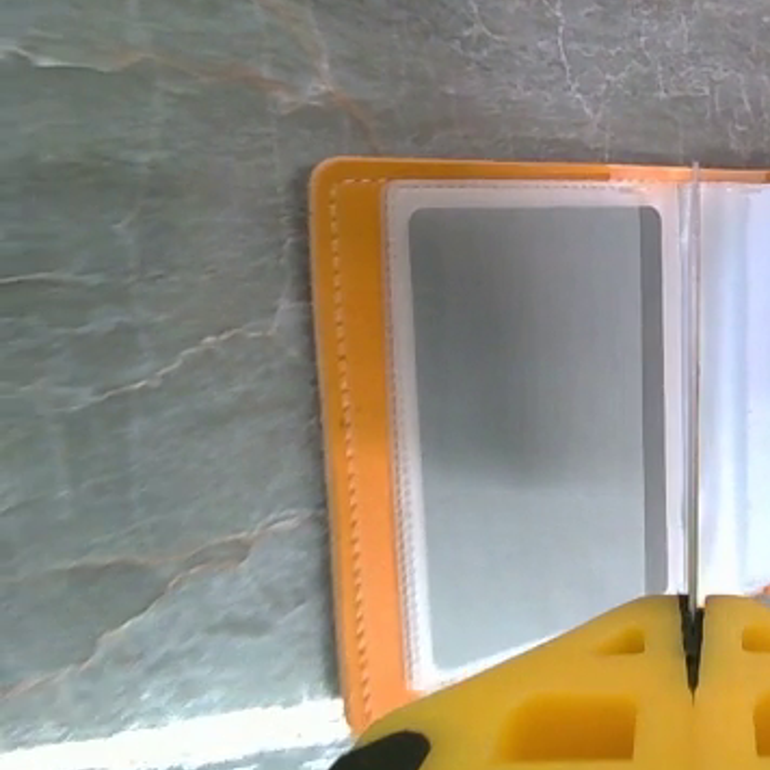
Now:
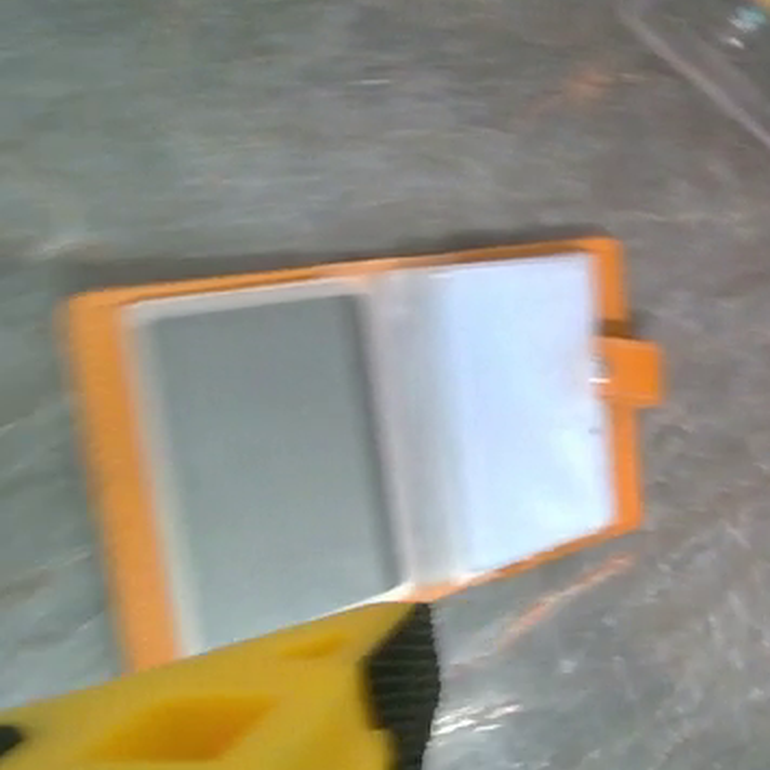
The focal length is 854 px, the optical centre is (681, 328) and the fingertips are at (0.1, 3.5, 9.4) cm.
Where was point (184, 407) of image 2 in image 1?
[443, 332]
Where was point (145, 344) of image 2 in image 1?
[407, 241]
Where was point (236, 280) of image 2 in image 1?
[520, 168]
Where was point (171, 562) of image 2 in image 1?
[409, 537]
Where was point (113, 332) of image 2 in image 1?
[370, 218]
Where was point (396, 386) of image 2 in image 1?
[686, 333]
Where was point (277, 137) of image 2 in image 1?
out of view
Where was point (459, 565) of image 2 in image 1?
[731, 569]
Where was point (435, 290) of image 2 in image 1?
[746, 215]
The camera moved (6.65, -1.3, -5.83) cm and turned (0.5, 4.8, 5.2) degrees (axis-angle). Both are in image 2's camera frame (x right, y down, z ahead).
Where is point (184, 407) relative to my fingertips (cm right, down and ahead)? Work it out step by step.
In image 1: (443, 332)
Lens distortion: small
Without the rotation = (443, 332) rotated by (-0.5, -4.8, -5.2) degrees = (366, 365)
Shift in x = 366 - 184 = 182 px
Pixels from centre = 366 - 681 = -315 px
Depth = (focal length · move right - pixels from centre · move ahead) / shift = (854 · 6.65 - (-315) · (-5.83)) / 182 = (5679.1 - 1836.45) / 182 = 3842.65 / 182 = 21.1 cm
Right of the camera = (x - centre x) · depth / focal length = (184 - 681) · 21.1 / 854 = -12.3 cm
Down from the camera = (y - centre y) · depth / focal length = (407 - 328) · 21.1 / 854 = 2.0 cm
From the fingertips = (right, down, depth) - fingertips = (-12.3, 2.0, 21.1) - (0.1, 3.5, 9.4) = (-12.4, -1.5, 11.7) cm
If I closed now, would that point be between the fingertips? no
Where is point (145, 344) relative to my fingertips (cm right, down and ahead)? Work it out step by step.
In image 1: (407, 241)
Lens distortion: small
Without the rotation = (407, 241) rotated by (-0.5, -4.8, -5.2) degrees = (319, 275)
Shift in x = 319 - 145 = 174 px
Pixels from centre = 319 - 681 = -362 px
Depth = (focal length · move right - pixels from centre · move ahead) / shift = (854 · 6.65 - (-362) · (-5.83)) / 174 = (5679.1 - 2110.46) / 174 = 3568.64 / 174 = 20.5 cm
Right of the camera = (x - centre x) · depth / focal length = (145 - 681) · 20.5 / 854 = -12.9 cm
Down from the camera = (y - centre y) · depth / focal length = (344 - 328) · 20.5 / 854 = 0.4 cm
From the fingertips = (right, down, depth) - fingertips = (-12.9, 0.4, 20.5) - (0.1, 3.5, 9.4) = (-13.0, -3.1, 11.1) cm
If I closed now, would that point be between the fingertips? no
